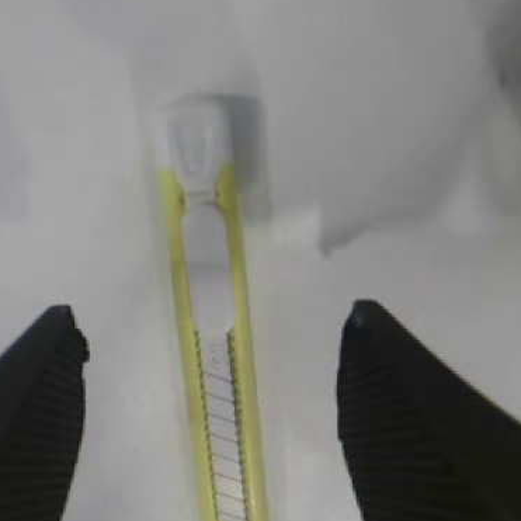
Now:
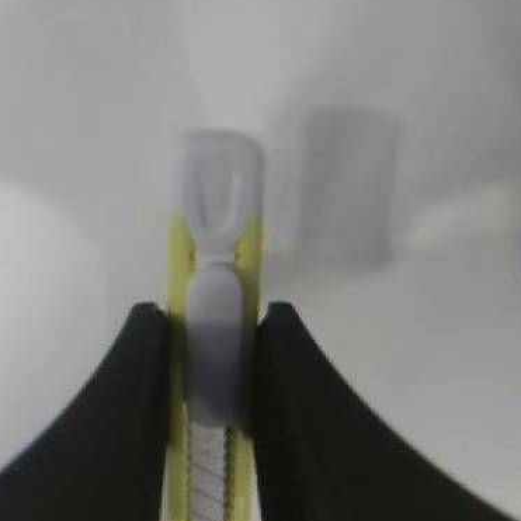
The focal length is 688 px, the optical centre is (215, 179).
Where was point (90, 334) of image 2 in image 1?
[29, 210]
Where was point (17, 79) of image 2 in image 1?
out of view
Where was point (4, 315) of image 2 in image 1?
out of view
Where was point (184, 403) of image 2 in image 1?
moved
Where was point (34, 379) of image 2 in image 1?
out of view
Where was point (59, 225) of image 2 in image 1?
out of view
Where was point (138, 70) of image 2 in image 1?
out of view
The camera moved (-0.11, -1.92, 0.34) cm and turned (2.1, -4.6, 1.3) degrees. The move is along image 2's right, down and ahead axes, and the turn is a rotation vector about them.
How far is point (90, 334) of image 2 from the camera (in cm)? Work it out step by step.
Same point in image 1: (29, 210)
Lens distortion: small
Corrected for the turn = (29, 210) rotated by (-2.1, 4.6, -1.3) degrees = (88, 238)
Disparity in y = 238 − 334 = -96 px
Pixels from centre = 238 − 179 = 59 px
Depth = (focal length × move down − pixels from centre × move ahead) ÷ disparity = (688 × (-1.92) − 59 × 0.34) ÷ (-96) = (-1320.96 − 20.06) ÷ (-96) = -1341.02 ÷ (-96) = 14.0 cm
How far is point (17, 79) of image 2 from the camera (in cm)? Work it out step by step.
Same point in image 1: out of view, so can't triangulate
Depth by eye ≈ 12.8 cm
